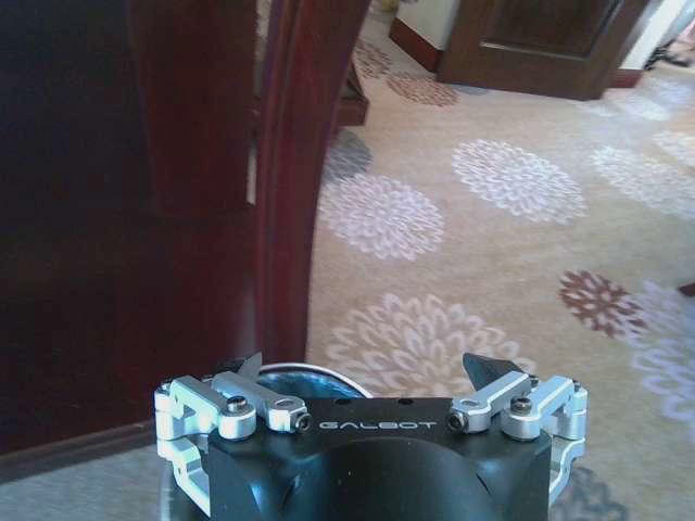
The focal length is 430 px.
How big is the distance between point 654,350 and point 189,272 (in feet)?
3.261

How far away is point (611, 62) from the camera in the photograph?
6.247 ft

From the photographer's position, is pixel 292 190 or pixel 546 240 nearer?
pixel 292 190

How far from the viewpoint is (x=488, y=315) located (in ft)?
3.003

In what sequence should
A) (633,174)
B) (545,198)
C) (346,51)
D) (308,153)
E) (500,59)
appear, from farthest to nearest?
(500,59)
(633,174)
(545,198)
(308,153)
(346,51)

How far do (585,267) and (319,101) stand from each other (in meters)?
0.975

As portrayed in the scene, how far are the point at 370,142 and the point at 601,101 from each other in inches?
55.92

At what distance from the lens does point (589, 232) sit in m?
1.214

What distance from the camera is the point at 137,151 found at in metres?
0.723

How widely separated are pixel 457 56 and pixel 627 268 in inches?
43.48

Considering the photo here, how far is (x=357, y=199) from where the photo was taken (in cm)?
111.0

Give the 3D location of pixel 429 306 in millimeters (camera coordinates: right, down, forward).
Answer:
(183, 91, 901)

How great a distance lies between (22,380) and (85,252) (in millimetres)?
239

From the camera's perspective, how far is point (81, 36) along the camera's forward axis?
0.583 m

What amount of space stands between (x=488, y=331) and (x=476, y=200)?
1.552 feet

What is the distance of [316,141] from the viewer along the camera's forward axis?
16.64 inches

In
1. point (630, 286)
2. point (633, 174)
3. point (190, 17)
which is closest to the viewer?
point (190, 17)

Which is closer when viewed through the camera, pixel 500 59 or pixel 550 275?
pixel 550 275

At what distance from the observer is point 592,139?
5.557 feet

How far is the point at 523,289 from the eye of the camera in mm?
993

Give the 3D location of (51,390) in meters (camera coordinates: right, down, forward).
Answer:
(-0.392, 0.170, 0.566)

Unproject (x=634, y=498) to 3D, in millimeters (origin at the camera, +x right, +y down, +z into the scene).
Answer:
(478, 386, 693)
